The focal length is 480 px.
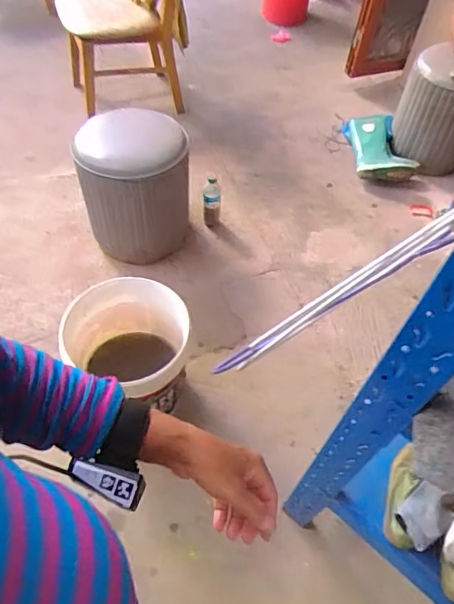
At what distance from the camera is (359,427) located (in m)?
0.753

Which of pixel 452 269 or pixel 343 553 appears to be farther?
pixel 343 553

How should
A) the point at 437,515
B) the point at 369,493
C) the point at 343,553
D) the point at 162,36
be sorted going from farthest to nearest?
the point at 162,36 → the point at 343,553 → the point at 369,493 → the point at 437,515

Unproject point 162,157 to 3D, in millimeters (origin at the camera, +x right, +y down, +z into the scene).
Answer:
(-214, -482, 1614)

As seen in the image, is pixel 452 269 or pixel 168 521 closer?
pixel 452 269

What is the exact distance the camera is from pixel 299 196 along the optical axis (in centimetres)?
196.6

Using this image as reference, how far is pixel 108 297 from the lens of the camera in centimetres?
129.5

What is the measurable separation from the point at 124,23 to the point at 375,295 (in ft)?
4.958

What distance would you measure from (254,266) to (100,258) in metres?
0.573

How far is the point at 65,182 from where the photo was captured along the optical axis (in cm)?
196.9

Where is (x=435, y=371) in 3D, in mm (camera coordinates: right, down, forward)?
(238, 79, 553)

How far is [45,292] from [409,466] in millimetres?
1267

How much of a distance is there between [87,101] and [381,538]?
2112 mm

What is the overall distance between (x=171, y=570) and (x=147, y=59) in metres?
1.961

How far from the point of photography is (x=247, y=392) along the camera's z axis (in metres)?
1.471

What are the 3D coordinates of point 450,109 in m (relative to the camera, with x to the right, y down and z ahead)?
(0.873, -0.753, 1.893)

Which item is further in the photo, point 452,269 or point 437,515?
point 437,515

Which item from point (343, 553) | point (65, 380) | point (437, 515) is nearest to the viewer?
point (65, 380)

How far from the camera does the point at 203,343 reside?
1.595 m

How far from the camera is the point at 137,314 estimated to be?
1378mm

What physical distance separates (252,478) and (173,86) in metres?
2.227

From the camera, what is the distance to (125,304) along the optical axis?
1.347 m

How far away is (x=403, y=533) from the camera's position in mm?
911
